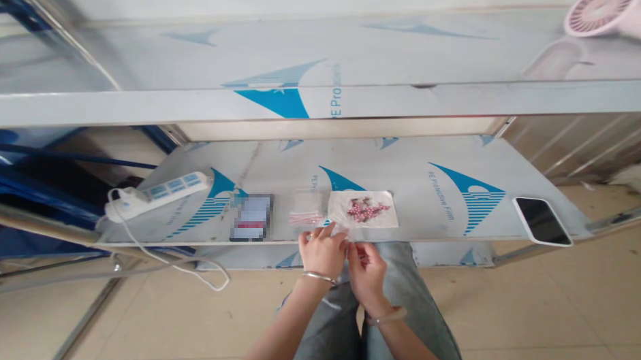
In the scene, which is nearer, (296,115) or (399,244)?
(296,115)

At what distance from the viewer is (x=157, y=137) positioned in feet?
2.66

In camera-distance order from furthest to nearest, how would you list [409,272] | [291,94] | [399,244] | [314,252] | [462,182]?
[462,182] → [399,244] → [409,272] → [314,252] → [291,94]

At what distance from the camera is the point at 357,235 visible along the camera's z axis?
51.9 centimetres

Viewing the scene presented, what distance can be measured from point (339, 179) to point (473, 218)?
36.6 centimetres

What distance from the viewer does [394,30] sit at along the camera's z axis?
32.9cm

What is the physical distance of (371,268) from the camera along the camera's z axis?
0.36m

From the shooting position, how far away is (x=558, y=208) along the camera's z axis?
1.590 feet

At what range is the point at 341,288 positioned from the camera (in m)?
0.44

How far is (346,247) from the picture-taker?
1.335 feet

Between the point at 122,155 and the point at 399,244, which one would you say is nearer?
the point at 399,244

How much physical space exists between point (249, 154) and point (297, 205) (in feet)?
1.10

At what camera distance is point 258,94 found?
157mm

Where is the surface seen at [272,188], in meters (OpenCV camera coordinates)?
(-0.138, 0.032, 0.650)

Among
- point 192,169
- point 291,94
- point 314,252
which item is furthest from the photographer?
point 192,169

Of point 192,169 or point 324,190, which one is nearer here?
point 324,190

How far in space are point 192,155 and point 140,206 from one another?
287mm

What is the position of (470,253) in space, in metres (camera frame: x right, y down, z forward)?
(0.590, 0.385, 0.834)

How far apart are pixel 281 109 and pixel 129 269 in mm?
1250

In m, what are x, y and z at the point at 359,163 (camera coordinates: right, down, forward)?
(0.129, -0.072, 0.693)

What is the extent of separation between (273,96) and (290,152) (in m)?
0.61

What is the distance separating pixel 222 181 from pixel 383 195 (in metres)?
0.48

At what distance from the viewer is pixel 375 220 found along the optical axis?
540 millimetres
